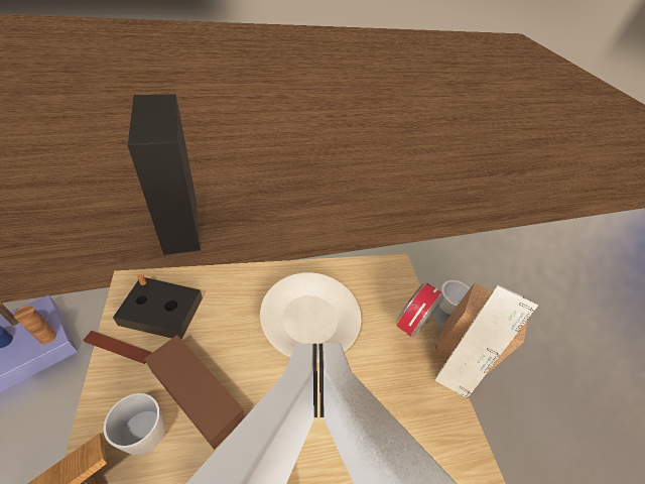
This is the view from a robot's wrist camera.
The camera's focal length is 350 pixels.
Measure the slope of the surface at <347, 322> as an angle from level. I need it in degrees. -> 29
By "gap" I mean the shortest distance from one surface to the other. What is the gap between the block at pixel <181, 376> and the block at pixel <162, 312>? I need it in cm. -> 1.4
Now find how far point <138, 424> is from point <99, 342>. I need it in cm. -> 13.6
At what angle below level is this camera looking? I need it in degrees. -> 47
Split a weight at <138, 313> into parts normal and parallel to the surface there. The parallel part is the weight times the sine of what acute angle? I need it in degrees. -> 0
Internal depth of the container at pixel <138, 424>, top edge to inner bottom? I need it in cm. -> 4.8
